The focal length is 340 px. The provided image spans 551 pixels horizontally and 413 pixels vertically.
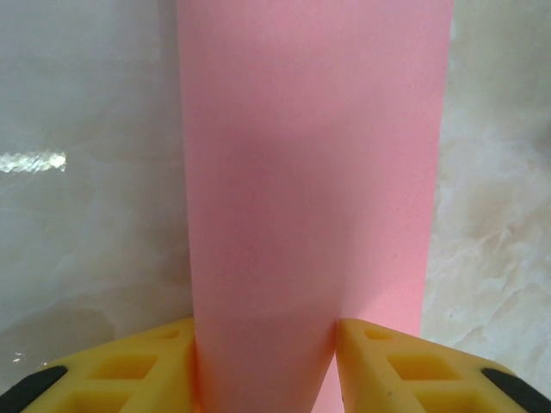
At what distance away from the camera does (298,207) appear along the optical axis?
7.6 centimetres

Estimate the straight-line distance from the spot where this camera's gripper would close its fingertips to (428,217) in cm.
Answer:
6.5

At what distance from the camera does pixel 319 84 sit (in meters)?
0.08

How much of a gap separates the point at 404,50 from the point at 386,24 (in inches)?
0.39

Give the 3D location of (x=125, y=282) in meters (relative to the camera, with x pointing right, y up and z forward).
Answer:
(-0.036, -0.018, 0.083)

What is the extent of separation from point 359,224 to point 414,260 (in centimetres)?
3.8

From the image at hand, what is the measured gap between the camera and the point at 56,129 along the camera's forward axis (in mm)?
70

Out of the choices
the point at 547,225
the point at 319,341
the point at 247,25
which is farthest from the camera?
the point at 547,225

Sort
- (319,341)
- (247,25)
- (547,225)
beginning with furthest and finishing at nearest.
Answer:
1. (547,225)
2. (319,341)
3. (247,25)

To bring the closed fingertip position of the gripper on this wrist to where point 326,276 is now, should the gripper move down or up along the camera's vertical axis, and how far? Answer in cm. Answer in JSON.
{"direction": "up", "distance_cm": 1.8}

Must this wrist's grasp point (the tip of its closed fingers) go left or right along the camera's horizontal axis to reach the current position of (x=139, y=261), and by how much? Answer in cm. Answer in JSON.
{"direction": "left", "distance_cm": 3.3}

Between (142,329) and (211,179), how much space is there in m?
0.05

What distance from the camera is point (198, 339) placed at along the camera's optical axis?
0.08 metres

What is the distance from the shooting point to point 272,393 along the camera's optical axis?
0.08 m

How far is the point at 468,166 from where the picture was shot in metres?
0.12

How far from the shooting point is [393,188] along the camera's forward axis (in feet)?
0.34

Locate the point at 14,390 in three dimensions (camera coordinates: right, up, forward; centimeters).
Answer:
(-4.3, -3.0, 5.7)

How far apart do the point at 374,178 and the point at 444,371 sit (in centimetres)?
5.1

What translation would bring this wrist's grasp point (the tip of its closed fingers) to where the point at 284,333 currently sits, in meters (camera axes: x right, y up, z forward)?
(0.003, 0.006, -0.016)

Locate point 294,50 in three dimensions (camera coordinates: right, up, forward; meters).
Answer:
(0.005, 0.033, 0.070)

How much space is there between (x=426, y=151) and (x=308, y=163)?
5.3 centimetres

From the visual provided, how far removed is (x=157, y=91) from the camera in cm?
7.6

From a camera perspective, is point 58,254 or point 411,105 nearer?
point 58,254

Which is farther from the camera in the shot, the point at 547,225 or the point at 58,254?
the point at 547,225

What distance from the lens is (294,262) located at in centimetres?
7.6

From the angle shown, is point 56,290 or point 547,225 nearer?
point 56,290

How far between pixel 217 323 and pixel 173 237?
2.4 centimetres
